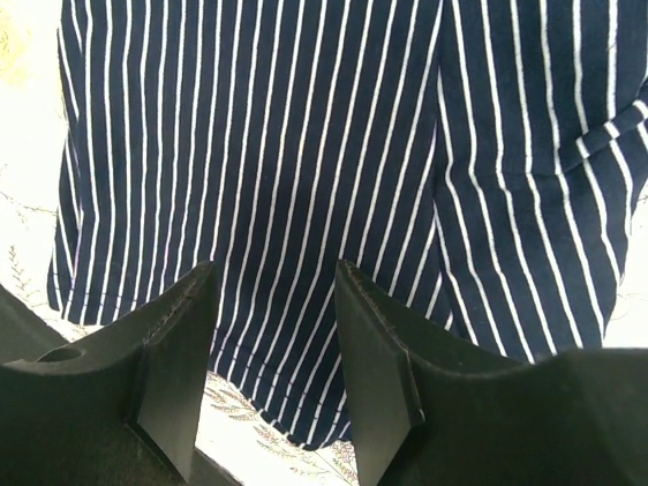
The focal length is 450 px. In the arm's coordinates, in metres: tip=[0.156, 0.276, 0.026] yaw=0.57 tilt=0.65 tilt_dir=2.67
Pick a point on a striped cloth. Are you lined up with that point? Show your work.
Striped cloth: pixel (413, 105)
Spot straight below the gripper: (285, 260)
Error right in the image ≈ 0.038 m
Error up in the image ≈ 0.054 m
Image right, in the arm's axes = (cos(yaw), sin(yaw)) = (cos(0.57), sin(0.57)) = (0.842, 0.540)
Image up, in the arm's axes = (-sin(yaw), cos(yaw)) = (-0.540, 0.842)
Move = error right × image right + error up × image up = 0.038 × (0.842, 0.540) + 0.054 × (-0.540, 0.842) = (0.003, 0.066) m
Target = tip + move = (0.156, 0.276) + (0.003, 0.066) = (0.159, 0.342) m
Distance to move = √(0.003² + 0.066²) = 0.066 m
Lined up (within 0.02 m)? 0.066 ≥ 0.02, so no
